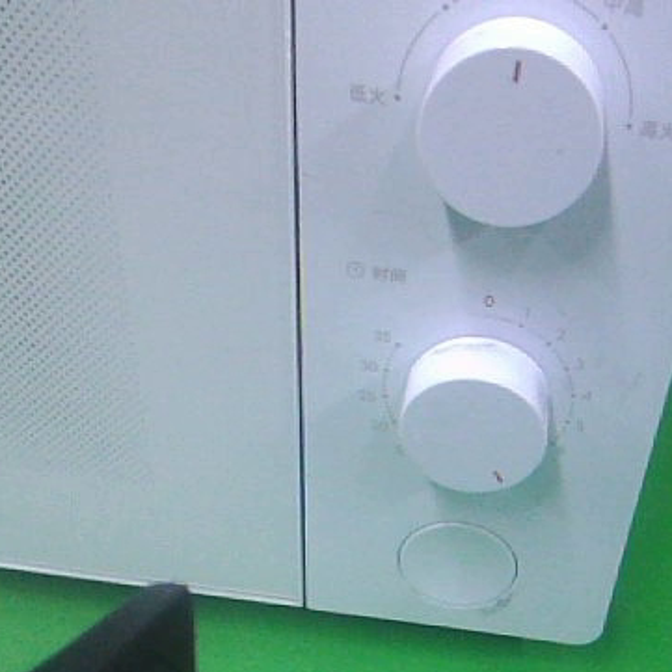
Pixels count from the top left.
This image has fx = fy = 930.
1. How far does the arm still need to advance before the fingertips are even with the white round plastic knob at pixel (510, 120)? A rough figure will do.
0.08 meters
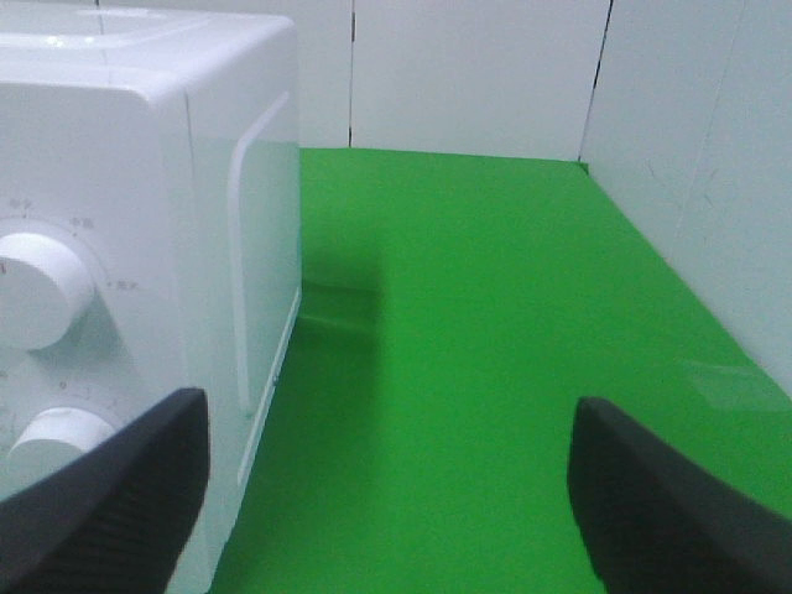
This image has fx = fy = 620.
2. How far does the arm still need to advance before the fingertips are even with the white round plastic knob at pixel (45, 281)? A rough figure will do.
0.09 meters
